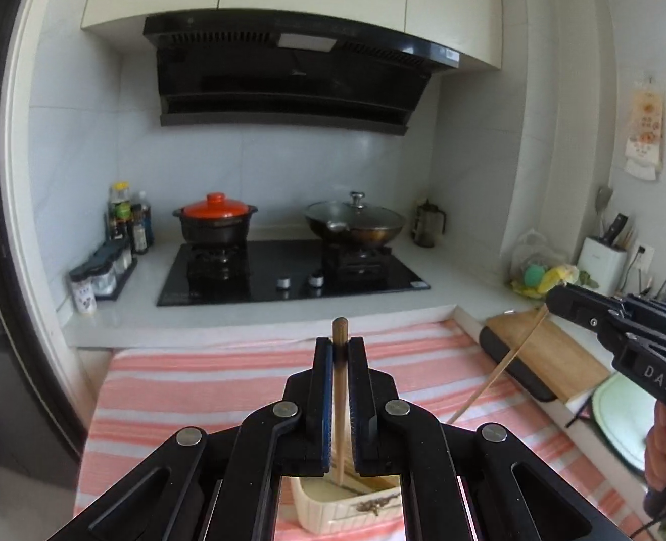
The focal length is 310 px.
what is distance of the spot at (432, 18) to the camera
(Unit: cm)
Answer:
About 65.3 centimeters.
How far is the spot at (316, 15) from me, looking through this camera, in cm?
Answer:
Approximately 59.5 centimeters.
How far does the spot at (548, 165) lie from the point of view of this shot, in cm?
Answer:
83.7 centimeters, roughly.
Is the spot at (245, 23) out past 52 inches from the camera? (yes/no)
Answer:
No.
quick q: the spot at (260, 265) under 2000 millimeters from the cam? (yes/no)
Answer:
Yes.
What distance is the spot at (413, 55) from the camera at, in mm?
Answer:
Somewhere near 728 millimeters.
